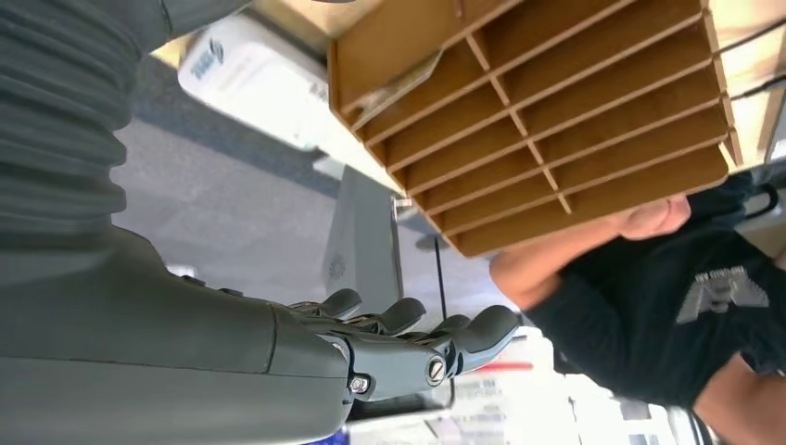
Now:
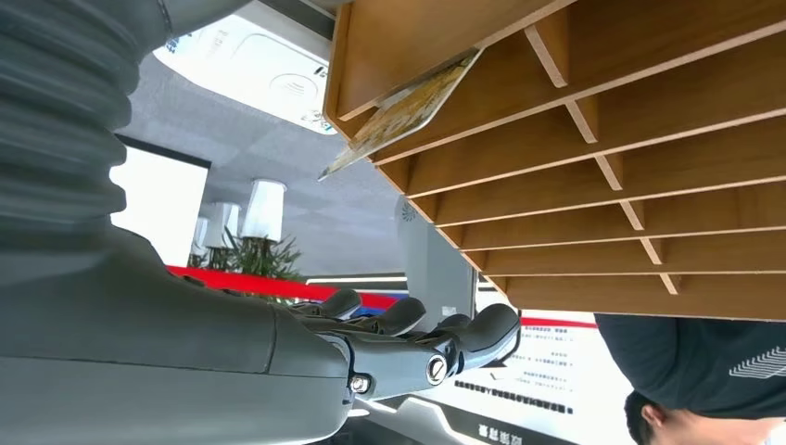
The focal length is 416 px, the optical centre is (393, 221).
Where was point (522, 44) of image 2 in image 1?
[459, 50]
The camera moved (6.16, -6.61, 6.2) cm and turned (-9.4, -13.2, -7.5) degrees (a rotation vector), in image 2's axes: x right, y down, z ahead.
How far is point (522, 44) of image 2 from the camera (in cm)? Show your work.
In image 1: (459, 50)
Lens distortion: small
Without the rotation = (459, 50) rotated by (9.4, 13.2, 7.5) degrees = (605, -35)
Parallax in x = 605 - 522 = 83 px
Pixels from centre = 605 - 393 = 212 px
Depth = (focal length × move right - pixels from centre × move ahead) / parallax = (416 × 6.16 - 212 × 6.2) / 83 = (2562.56 - 1314.4) / 83 = 1248.16 / 83 = 15.0 cm
